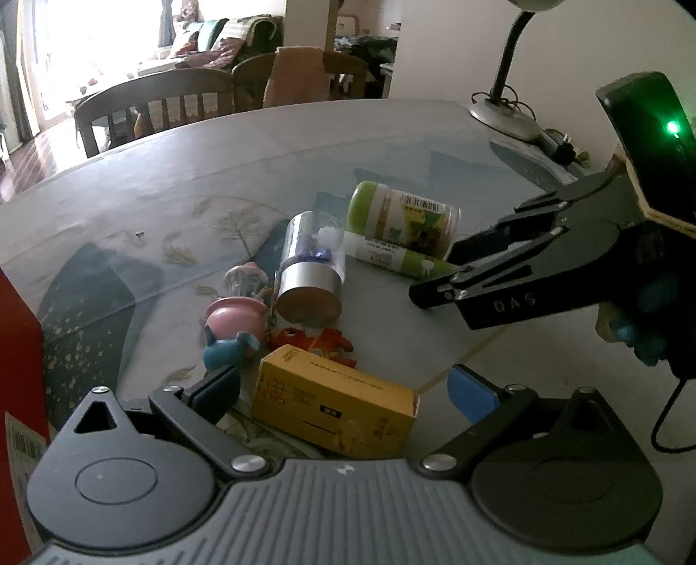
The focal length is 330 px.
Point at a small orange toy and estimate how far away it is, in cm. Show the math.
Pixel: (325, 344)
Endpoints: (276, 332), (352, 350)
Size in pixels = sqrt((352 - 276)**2 + (350 - 332)**2) = 78 px
Actual size ~ 4.5 cm
Depth = focal length * actual size / size in pixels = 330 * 4.5 / 78 = 19.0 cm
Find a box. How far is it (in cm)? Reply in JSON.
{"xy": [346, 410], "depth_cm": 13.0}
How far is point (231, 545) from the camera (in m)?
0.037
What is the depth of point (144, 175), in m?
0.308
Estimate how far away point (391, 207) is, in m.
0.229
